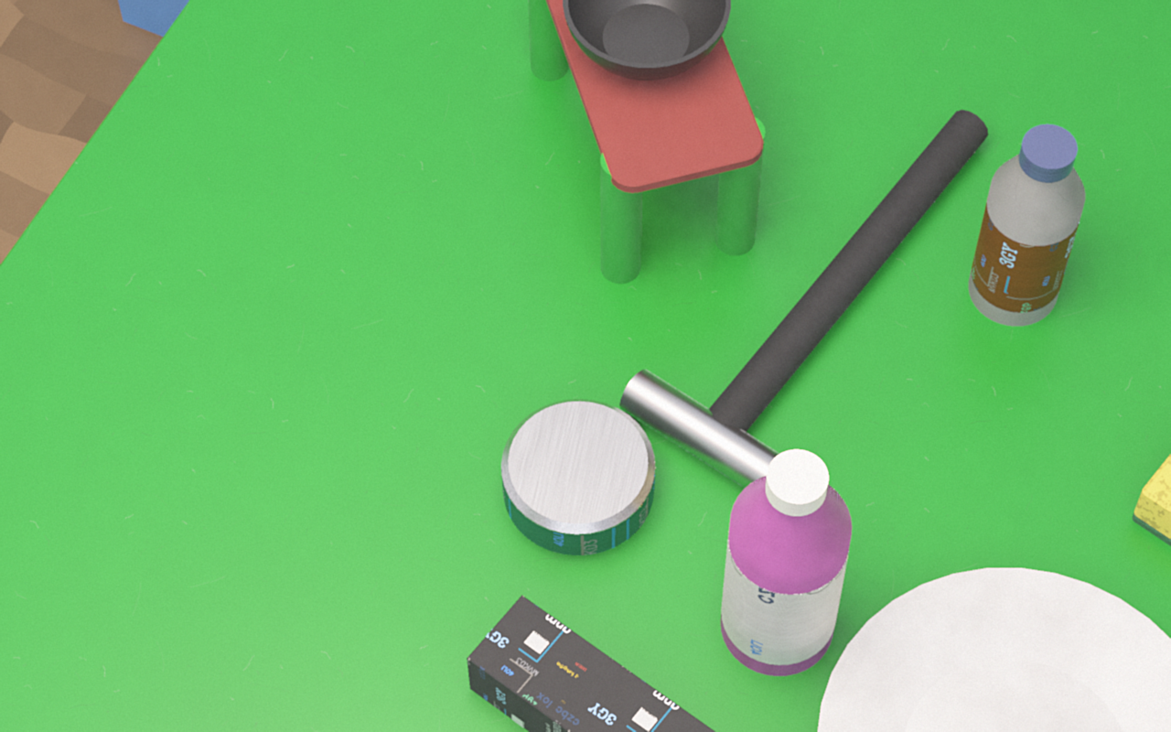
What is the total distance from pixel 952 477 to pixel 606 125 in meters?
0.278

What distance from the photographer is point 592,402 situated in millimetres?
1411

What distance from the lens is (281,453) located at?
143.4cm

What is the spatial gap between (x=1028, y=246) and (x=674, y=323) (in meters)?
0.212

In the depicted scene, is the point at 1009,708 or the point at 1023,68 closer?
the point at 1009,708

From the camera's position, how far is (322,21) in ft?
5.234

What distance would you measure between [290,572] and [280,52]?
364 millimetres

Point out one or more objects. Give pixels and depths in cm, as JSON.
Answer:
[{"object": "bowl", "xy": [647, 34], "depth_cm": 144.5}]

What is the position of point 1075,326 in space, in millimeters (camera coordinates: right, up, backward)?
(286, 23, -1476)

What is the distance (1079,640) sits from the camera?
136.0cm

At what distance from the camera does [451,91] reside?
1566 mm

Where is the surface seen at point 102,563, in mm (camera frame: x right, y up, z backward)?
(-267, -109, -1399)

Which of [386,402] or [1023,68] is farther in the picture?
[1023,68]

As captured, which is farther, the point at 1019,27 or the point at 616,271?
the point at 1019,27

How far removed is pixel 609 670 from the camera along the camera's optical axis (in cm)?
131.9

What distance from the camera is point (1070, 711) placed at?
1.346m

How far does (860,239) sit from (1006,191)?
0.114m

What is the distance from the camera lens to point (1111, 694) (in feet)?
4.426
